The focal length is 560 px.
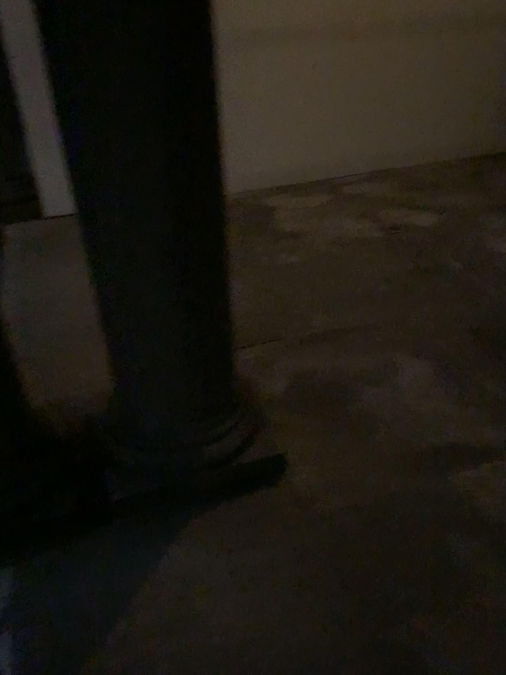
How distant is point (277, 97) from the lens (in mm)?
4211

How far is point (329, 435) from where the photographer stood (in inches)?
82.0

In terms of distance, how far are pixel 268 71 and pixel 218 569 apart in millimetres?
3573

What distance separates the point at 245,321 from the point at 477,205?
220 cm

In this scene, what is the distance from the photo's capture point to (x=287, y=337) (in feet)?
8.69

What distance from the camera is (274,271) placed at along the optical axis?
3.25 m

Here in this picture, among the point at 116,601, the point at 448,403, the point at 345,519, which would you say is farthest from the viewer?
the point at 448,403

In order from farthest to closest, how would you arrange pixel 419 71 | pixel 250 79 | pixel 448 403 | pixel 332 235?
1. pixel 419 71
2. pixel 250 79
3. pixel 332 235
4. pixel 448 403

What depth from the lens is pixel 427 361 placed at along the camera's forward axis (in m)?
2.43

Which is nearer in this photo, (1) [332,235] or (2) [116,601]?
(2) [116,601]

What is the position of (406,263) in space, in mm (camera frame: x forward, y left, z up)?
(3275, -903, 390)

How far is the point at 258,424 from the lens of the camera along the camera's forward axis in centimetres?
199

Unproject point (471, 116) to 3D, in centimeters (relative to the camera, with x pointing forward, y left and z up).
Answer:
(470, -185, 180)

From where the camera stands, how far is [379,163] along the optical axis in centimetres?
475

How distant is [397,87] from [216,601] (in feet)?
13.7

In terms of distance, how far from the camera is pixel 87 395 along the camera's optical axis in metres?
2.25

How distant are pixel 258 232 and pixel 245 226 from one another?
0.40 feet

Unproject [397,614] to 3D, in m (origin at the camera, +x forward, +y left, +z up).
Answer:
(1.48, -0.39, -0.75)

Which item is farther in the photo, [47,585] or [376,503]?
[376,503]

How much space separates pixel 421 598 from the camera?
1513 mm

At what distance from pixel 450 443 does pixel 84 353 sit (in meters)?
1.57

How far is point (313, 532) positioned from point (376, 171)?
3.72m
